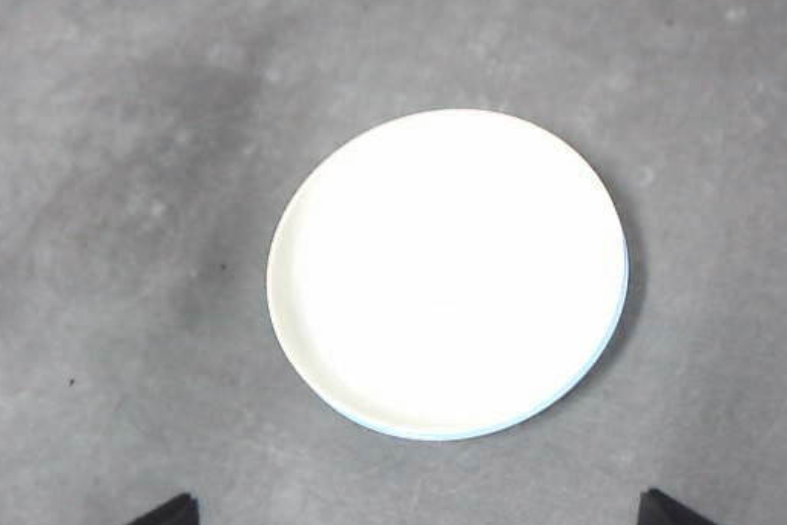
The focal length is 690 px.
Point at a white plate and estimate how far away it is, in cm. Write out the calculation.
Pixel: (448, 275)
Edges: (288, 361), (607, 189)
Size in the image = sqrt((607 - 288)**2 + (361 - 189)**2) = 362 px
Actual size ~ 20.5 cm
Depth = focal length * actual size / size in the image = 690 * 20.5 / 362 = 39.1 cm
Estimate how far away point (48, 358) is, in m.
0.464
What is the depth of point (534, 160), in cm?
42.3
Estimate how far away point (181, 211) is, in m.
0.492
